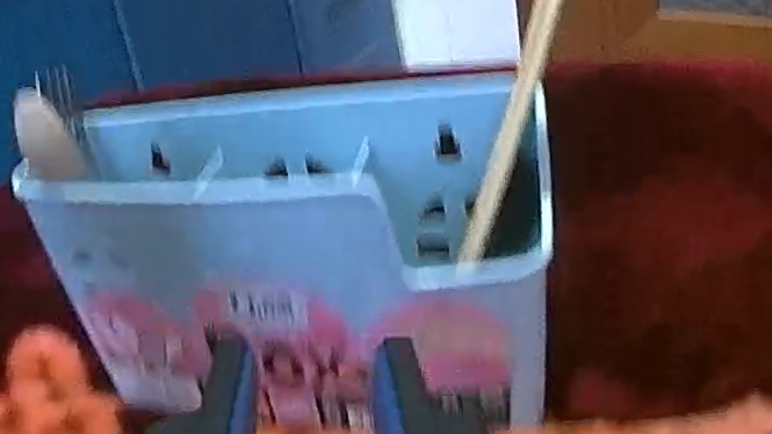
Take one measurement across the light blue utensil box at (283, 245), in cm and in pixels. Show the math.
True size ≈ 12.9 cm
Edge pixels: (279, 91), (289, 424)
Apparent size = sqrt((289 - 279)^2 + (424 - 91)^2) = 333 px
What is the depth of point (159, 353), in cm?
27.2
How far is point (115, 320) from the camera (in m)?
0.27
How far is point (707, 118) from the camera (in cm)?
39.0
